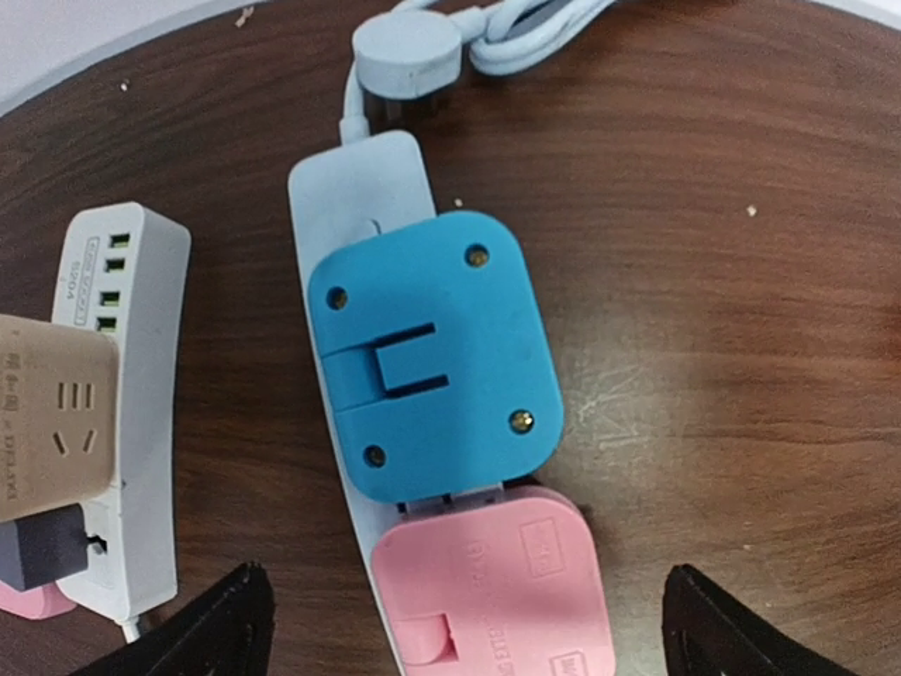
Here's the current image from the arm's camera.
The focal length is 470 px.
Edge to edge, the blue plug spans 5.5 cm.
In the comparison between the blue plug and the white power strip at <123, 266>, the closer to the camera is the blue plug.
